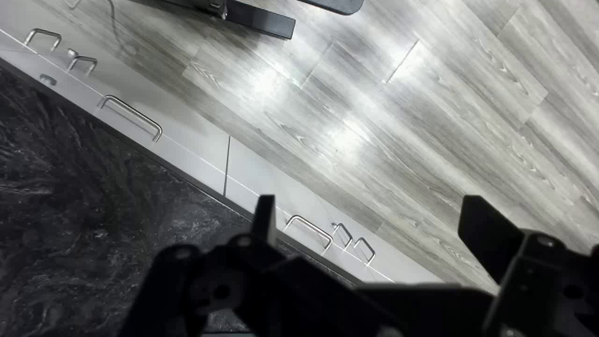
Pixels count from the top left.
Q: Is the spot at (214, 266) less than 8 cm from the camera?
[1] No [2] Yes
A: 1
Q: How far off is the spot at (533, 258) from whoever took this picture?
[1] 38.3 cm [2] 19.8 cm [3] 10.3 cm [4] 5.3 cm
A: 3
Q: How far back from the lens is the spot at (328, 257)?
[1] 37.1 cm [2] 61.9 cm
A: 2
